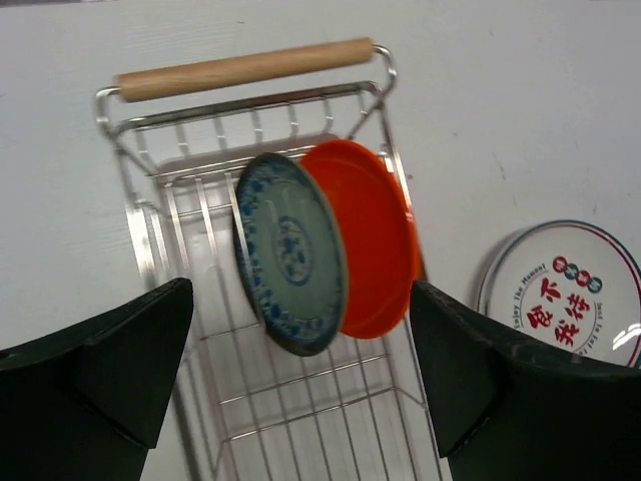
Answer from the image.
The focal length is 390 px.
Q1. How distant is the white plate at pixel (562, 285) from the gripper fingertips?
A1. 394 millimeters

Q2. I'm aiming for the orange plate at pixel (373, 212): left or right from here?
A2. right

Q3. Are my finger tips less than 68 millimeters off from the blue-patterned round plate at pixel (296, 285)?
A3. no

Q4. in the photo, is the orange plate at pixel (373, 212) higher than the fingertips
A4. yes

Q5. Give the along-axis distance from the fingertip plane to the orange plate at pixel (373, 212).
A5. 104 millimeters

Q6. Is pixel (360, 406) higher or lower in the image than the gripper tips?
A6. lower

